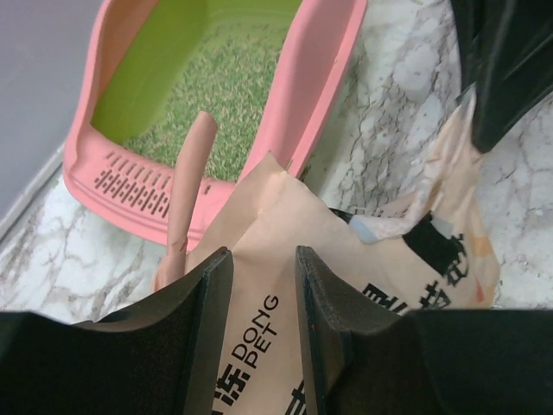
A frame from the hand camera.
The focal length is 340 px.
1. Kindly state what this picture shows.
The picture shows a printed, peach-coloured bag among black gripper parts, in front of a pink and green container of green granules on a marble-patterned surface.
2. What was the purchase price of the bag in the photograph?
The photograph cannot show its price.
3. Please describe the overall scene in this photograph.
A peach-coloured bag with black printed lettering is in the foreground, with black gripper fingers at the bottom edge and another dark gripper-like part at the upper right. Behind the bag is a pink and green container holding small green granules. The container rests on a white and grey marble-patterned surface.
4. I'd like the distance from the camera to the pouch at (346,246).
16.2cm
